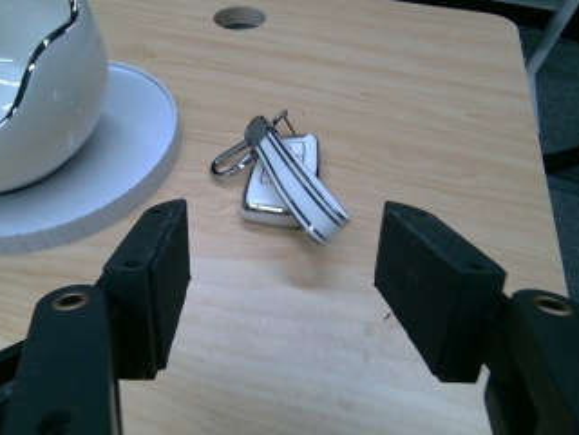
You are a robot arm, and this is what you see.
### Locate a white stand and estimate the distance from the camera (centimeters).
(98, 154), 22.4 cm

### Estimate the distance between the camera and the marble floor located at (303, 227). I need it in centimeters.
I don't see the marble floor anywhere in the frame.

